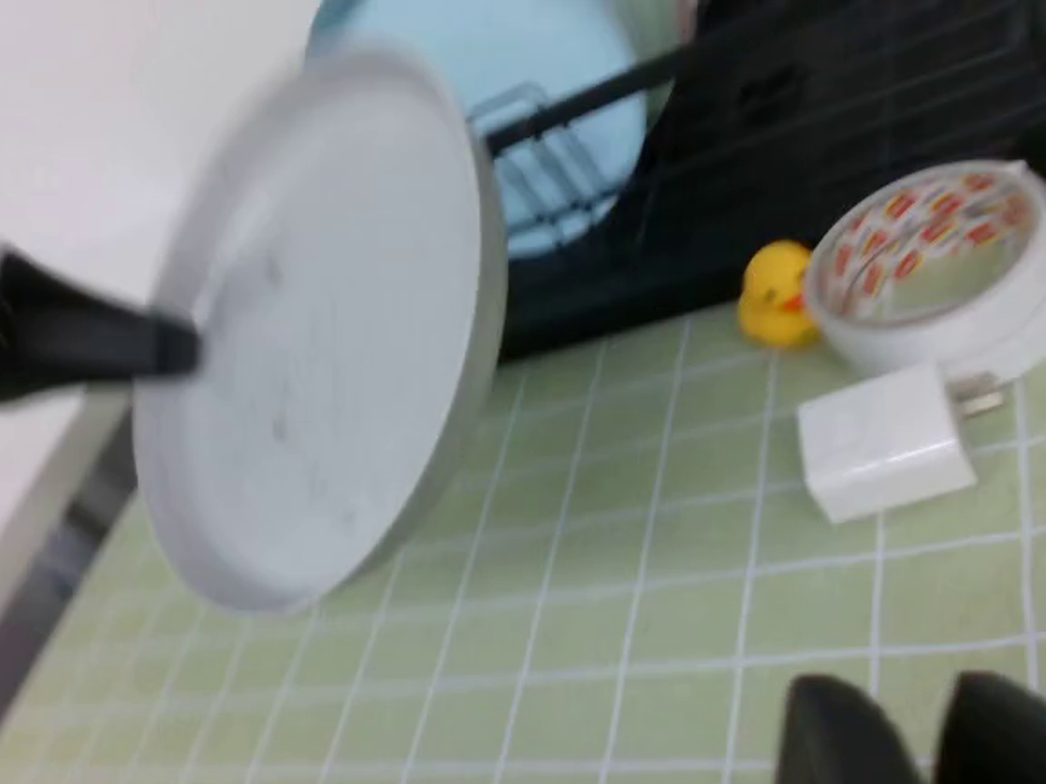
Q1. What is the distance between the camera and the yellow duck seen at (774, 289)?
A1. The camera is 45.7cm from the yellow duck seen at (774, 289).

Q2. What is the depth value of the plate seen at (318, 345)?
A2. 37.8cm or so.

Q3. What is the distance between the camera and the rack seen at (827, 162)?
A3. About 48.6cm from the camera.

